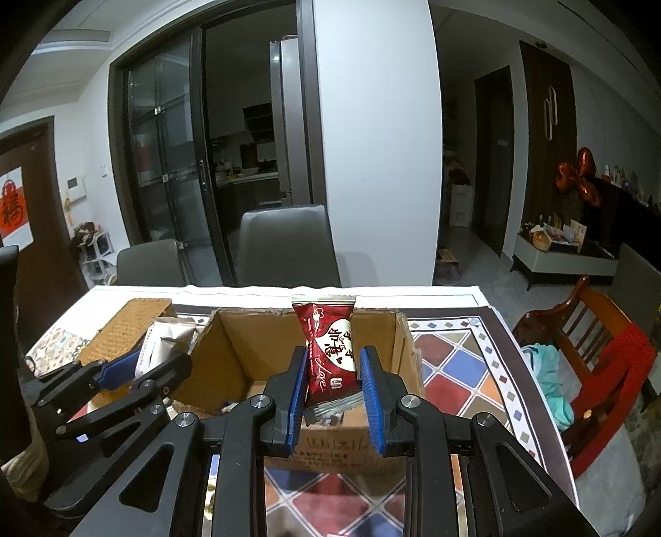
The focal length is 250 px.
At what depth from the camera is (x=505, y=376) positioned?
0.344 m

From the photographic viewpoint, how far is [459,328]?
18.35 inches

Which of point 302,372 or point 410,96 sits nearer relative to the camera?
point 302,372

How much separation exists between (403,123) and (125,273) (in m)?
1.398

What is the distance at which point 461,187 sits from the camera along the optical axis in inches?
113.46

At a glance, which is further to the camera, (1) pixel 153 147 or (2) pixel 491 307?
(1) pixel 153 147

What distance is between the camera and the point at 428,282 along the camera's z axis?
57.44 inches

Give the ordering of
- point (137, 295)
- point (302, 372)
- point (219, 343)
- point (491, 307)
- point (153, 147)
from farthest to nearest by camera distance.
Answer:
point (153, 147) → point (137, 295) → point (491, 307) → point (219, 343) → point (302, 372)

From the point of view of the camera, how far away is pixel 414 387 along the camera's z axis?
8.13 inches

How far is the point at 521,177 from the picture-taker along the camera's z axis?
1734 mm

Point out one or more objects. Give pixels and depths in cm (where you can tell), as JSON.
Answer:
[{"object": "red snack packet", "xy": [329, 351], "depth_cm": 11.2}, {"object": "red wooden chair", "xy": [599, 355]}]

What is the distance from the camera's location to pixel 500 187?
7.273 feet

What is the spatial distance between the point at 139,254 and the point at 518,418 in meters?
1.181

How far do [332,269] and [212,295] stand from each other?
501 mm

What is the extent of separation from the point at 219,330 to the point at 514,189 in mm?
2666

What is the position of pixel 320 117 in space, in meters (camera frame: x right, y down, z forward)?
(-0.069, -0.803, 1.041)

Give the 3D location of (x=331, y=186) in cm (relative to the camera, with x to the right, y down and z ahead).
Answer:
(-1.8, -49.4, 122.3)

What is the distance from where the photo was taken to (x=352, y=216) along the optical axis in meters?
1.298
